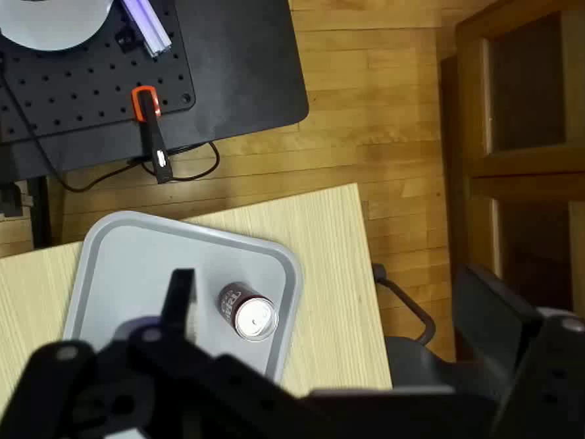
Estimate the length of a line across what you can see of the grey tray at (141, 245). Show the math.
True span ≈ 30.5 cm
Edges: (76, 272), (294, 319)
Apparent span = √((294 - 76)² + (319 - 272)²) = 223 px
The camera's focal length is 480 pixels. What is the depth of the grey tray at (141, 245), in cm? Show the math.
Depth = focal length · true span / apparent span = 480 · 30.5 / 223 = 65.7 cm
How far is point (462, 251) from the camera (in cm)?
150.5
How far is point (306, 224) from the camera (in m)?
0.696
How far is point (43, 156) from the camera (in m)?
0.556
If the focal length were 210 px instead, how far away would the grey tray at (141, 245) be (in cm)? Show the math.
Depth = focal length · true span / apparent span = 210 · 30.5 / 223 = 28.7 cm
